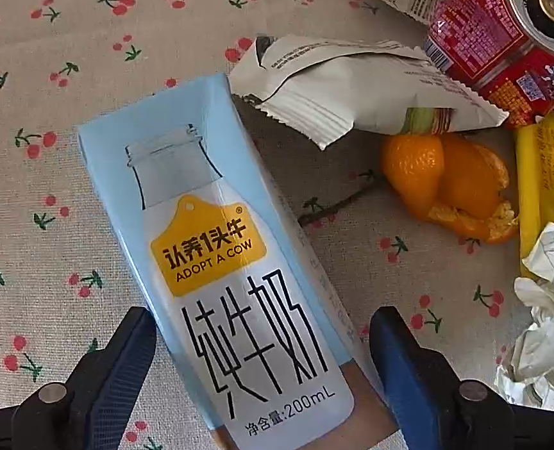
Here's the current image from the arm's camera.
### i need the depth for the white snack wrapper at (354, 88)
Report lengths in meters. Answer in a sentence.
Seen from the camera, the white snack wrapper at (354, 88) lies at a depth of 0.105 m.

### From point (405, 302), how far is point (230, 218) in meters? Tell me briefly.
The distance of point (405, 302) from point (230, 218) is about 0.083 m.

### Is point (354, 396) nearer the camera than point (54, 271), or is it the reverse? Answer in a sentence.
Looking at point (354, 396) and point (54, 271), the camera sits closer to point (354, 396).

